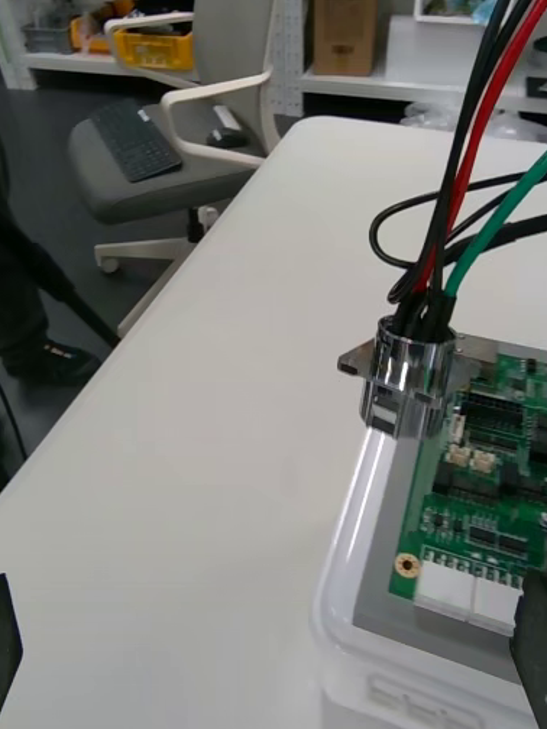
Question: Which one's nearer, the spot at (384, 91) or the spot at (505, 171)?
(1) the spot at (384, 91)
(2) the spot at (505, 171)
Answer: (2) the spot at (505, 171)

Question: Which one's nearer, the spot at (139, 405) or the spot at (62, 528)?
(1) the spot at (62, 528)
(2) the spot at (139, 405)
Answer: (1) the spot at (62, 528)

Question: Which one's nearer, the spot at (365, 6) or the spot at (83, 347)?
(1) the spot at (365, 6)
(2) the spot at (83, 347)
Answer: (2) the spot at (83, 347)

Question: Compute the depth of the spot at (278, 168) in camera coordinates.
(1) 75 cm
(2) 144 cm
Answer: (1) 75 cm

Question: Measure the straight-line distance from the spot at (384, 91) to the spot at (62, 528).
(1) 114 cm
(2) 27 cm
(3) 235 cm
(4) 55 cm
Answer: (3) 235 cm

